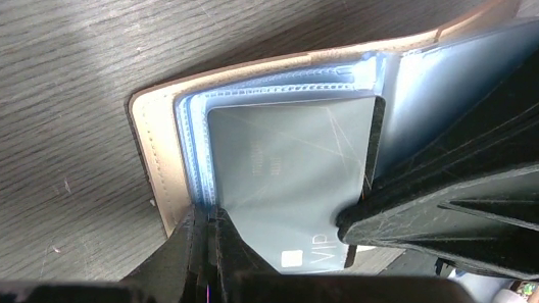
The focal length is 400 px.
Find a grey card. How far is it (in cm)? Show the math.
Pixel: (289, 160)
Opposite edges: (217, 193), (362, 183)
Size in pixels = √((362 - 217)² + (193 - 183)²) = 145 px
Real size ≈ 5.0 cm
Depth = focal length × real size / size in pixels = 400 × 5.0 / 145 = 13.8 cm
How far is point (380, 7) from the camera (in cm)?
16.6
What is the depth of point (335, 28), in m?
0.155
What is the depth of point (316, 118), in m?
0.128
